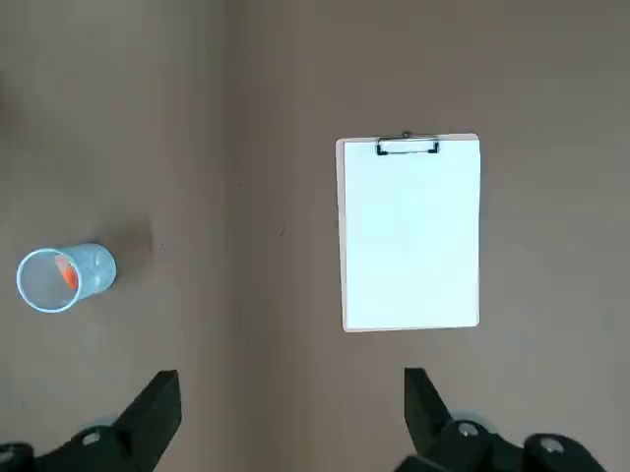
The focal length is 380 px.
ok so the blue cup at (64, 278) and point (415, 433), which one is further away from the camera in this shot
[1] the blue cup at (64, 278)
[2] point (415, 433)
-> [1] the blue cup at (64, 278)
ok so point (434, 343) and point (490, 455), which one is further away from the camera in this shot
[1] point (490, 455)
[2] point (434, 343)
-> [2] point (434, 343)
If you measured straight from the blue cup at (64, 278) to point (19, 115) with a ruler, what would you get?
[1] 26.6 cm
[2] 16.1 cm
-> [1] 26.6 cm
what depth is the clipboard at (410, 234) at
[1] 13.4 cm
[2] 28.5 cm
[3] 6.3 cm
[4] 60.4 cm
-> [4] 60.4 cm
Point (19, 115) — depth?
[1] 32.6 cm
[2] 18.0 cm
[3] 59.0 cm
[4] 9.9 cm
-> [3] 59.0 cm
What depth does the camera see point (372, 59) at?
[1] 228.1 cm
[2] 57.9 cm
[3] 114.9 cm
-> [2] 57.9 cm
